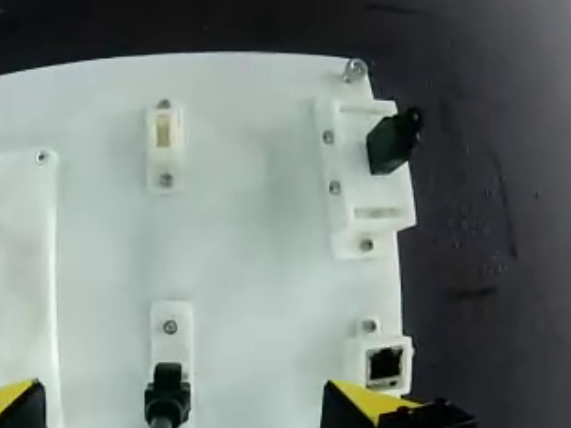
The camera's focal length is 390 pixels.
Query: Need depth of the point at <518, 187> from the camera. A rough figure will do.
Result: The depth is 19 centimeters.
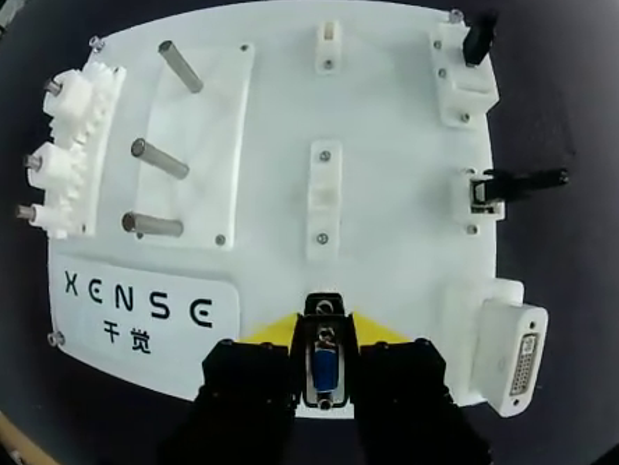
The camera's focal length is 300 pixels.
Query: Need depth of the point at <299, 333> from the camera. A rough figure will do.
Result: The depth is 9 centimeters.
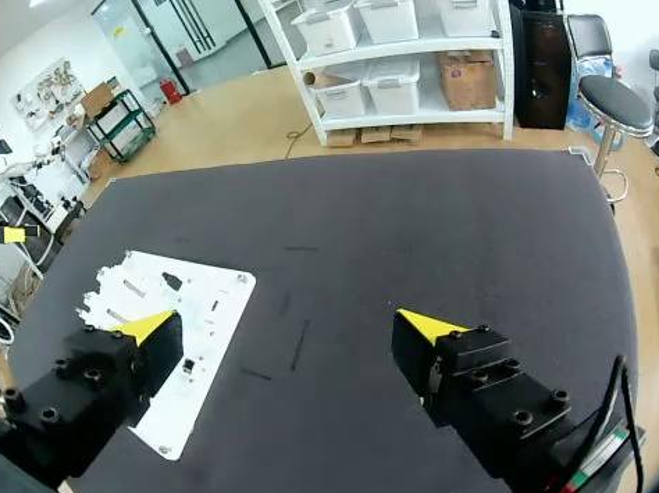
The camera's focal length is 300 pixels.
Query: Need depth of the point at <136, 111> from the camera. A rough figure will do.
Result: The depth is 245 centimeters.
